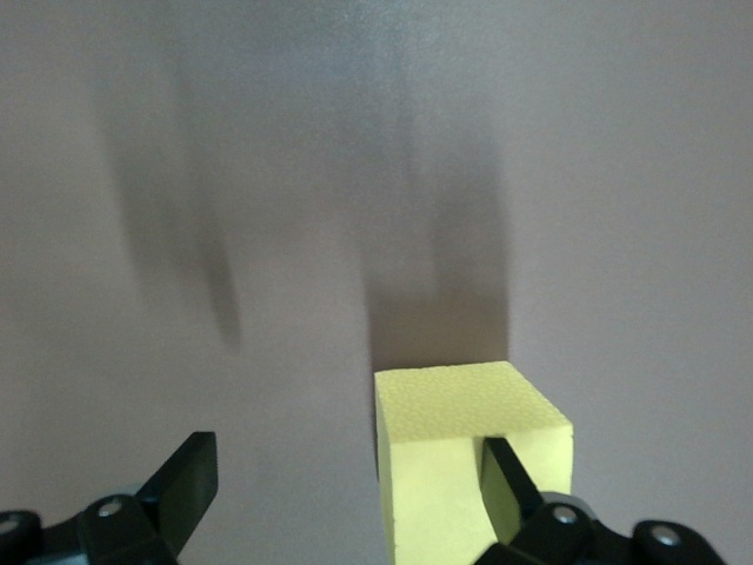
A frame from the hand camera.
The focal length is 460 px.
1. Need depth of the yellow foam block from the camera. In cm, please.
15.5 cm
